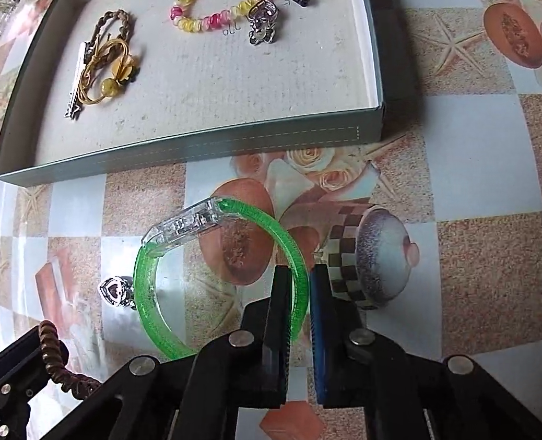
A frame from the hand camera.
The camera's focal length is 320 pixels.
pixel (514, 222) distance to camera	4.8 in.
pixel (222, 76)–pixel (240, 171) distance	2.3 in.
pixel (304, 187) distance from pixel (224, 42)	4.2 in.
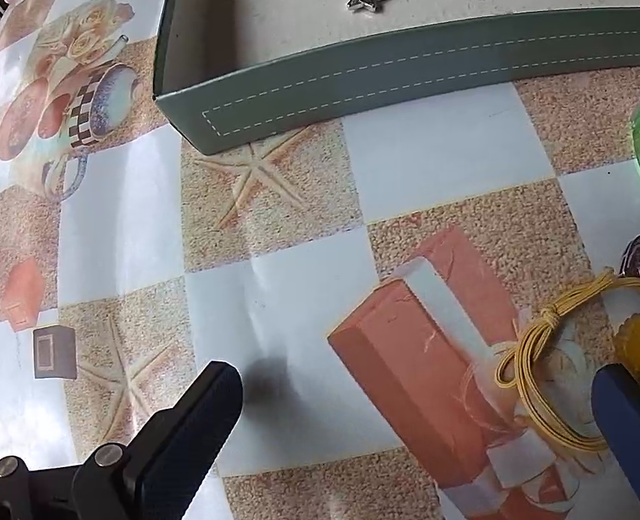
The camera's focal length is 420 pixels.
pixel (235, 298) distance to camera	5.2 in.
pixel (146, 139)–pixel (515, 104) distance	5.6 in.
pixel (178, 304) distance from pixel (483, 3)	6.4 in.
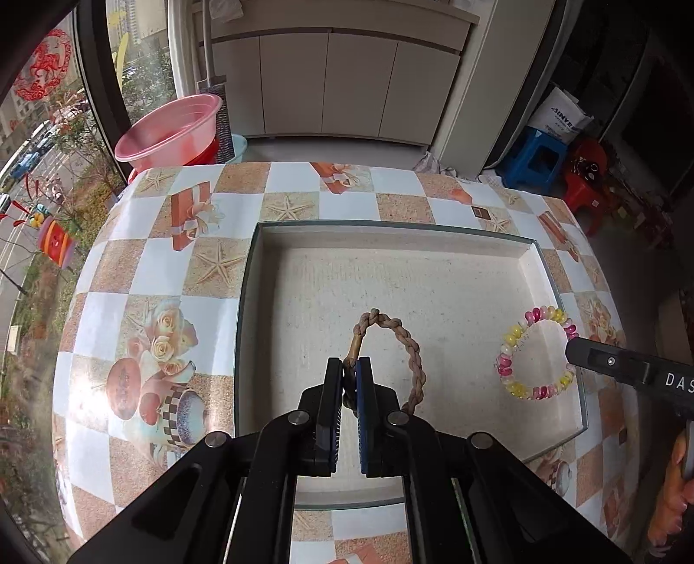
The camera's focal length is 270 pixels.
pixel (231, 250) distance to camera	9.2 in.
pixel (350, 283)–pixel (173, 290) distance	6.3 in.
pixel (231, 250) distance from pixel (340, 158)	45.2 in.
